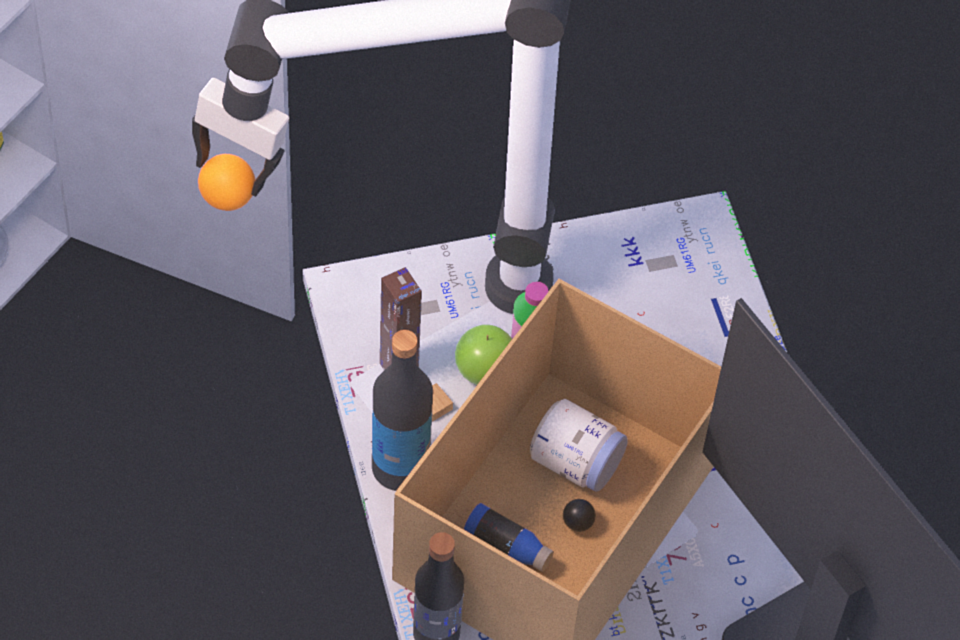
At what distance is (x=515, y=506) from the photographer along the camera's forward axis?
10.992 feet

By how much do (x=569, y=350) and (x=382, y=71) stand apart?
1.647 metres

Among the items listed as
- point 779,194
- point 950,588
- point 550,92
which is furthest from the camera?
point 779,194

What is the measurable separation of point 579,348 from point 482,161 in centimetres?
148.6

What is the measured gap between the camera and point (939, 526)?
4424 millimetres

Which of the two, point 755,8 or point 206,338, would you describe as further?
point 755,8

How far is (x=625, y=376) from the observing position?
336.1cm

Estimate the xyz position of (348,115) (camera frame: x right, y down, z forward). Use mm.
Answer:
(-248, -386, 4865)

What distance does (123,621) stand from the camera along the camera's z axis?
425.8cm

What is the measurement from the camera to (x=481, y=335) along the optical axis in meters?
3.409

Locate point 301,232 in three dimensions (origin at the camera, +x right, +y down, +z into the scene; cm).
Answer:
(-32.6, -16.0, 471.0)

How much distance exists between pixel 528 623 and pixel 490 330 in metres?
0.444

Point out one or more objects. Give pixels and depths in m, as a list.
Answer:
- ball (579, 515): 3.301 m

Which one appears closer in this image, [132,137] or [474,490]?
[474,490]

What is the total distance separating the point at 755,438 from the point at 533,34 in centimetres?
54.9

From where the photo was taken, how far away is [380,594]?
4.306m

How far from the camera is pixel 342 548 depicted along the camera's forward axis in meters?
4.351

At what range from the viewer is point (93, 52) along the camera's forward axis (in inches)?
164.79
